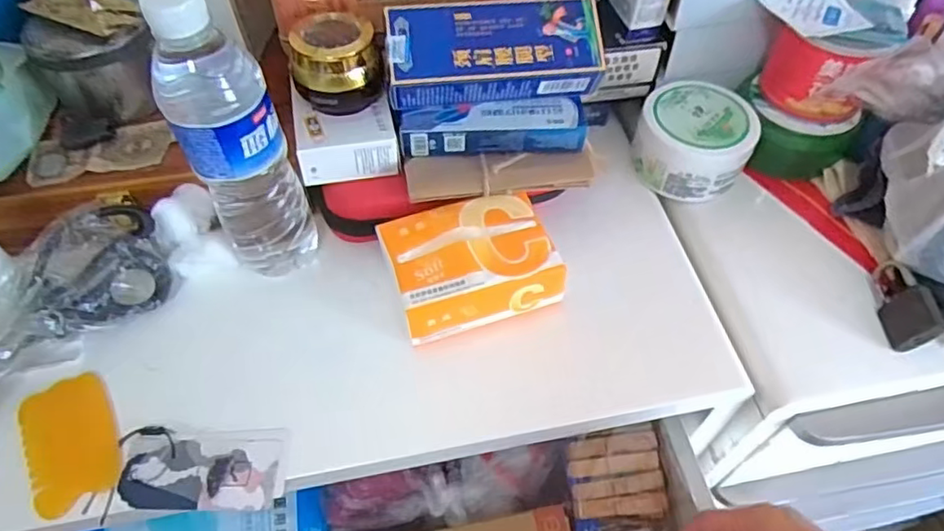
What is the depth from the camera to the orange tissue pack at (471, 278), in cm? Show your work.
Opposite edges: (396, 287), (552, 240)
True size across the view ≈ 11.9 cm
Size in the image = sqrt((552 - 396)^2 + (287 - 240)^2) = 163 px
Focal length ≈ 620 px
Depth = focal length * true size / size in the image = 620 * 11.9 / 163 = 45.3 cm
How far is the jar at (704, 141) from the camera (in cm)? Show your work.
Opposite edges: (632, 140), (759, 140)
True size across the view ≈ 10.9 cm
Size in the image = 759 - 632 = 127 px
Depth = focal length * true size / size in the image = 620 * 10.9 / 127 = 53.2 cm
